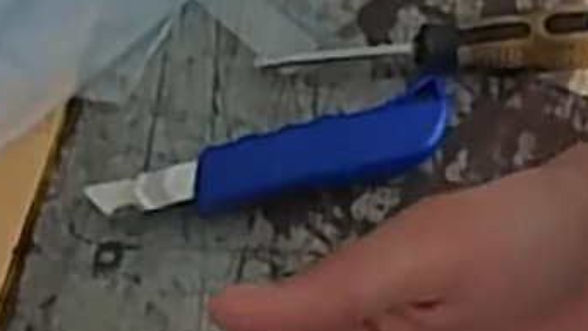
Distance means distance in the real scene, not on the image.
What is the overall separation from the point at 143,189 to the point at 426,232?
0.32 meters

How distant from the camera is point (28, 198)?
64.4 cm

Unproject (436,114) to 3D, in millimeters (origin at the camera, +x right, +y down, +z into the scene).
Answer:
(70, -25, 634)

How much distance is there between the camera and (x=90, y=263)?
2.073ft

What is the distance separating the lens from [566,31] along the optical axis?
626mm

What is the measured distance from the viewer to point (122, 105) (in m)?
0.66

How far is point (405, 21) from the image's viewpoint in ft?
2.17

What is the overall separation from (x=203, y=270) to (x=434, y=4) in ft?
0.60

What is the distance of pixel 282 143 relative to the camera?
24.60 inches

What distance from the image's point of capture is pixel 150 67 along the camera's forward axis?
66.5 cm

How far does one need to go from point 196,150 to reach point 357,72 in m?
0.09

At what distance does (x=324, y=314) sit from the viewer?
30.1cm

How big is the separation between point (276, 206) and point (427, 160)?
7.7 centimetres

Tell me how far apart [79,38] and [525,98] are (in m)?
0.23

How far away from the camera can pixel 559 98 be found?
64.4 centimetres

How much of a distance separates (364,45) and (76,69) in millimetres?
146

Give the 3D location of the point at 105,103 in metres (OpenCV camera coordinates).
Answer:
(-0.094, -0.031, 0.658)

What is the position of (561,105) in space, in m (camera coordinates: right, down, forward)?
(0.135, -0.030, 0.643)
